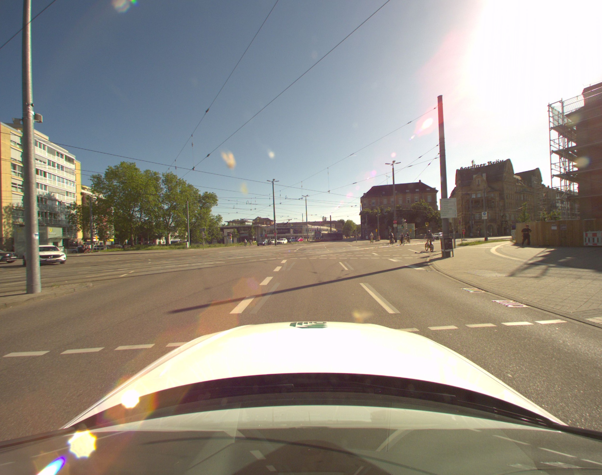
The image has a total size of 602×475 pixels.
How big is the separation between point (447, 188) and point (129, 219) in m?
59.4

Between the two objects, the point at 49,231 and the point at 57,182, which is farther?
the point at 57,182

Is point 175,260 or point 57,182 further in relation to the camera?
point 57,182

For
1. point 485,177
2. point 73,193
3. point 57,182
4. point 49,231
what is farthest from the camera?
point 485,177

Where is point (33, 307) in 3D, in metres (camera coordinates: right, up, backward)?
(-6.61, -1.72, -5.47)

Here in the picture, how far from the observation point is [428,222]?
5886cm

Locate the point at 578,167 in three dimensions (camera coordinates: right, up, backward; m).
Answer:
(22.88, 5.69, -18.87)

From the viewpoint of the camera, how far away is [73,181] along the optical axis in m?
53.1

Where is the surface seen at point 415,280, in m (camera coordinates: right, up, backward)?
(3.85, -1.54, -7.83)

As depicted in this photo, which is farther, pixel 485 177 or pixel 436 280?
pixel 485 177

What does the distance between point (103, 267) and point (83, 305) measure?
11.8 metres

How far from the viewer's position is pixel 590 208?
18.4m

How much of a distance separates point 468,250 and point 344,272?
1436cm

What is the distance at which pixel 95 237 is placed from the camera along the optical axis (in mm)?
41020

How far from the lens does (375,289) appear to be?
6695 mm

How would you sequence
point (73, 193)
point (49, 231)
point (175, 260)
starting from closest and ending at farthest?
point (175, 260) < point (49, 231) < point (73, 193)

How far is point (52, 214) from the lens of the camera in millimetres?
48719

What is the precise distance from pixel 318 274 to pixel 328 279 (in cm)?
121

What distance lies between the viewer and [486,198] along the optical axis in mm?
70313

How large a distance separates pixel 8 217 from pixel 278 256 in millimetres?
53674

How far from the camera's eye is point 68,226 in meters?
43.4

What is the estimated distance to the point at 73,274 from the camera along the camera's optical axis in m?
11.6

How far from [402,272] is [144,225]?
234 ft
